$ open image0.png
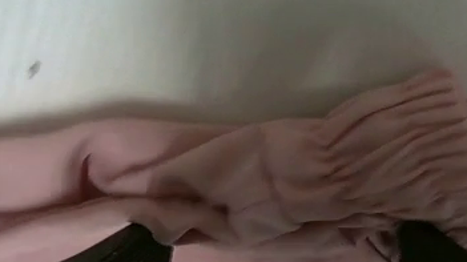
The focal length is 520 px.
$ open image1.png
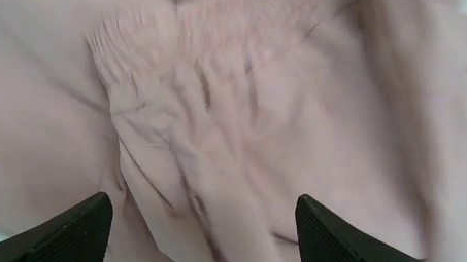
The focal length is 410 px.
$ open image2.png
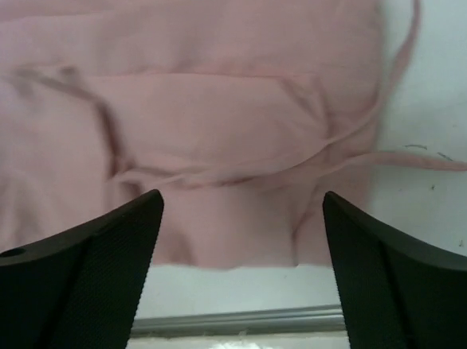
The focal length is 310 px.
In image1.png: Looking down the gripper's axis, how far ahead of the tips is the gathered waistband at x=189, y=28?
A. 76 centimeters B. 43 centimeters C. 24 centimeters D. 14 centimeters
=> D
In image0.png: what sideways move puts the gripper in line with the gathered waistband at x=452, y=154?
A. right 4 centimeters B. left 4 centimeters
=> A
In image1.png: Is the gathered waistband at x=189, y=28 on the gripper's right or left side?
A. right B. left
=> B
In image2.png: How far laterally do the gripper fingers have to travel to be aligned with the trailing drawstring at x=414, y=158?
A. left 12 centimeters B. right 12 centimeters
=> B
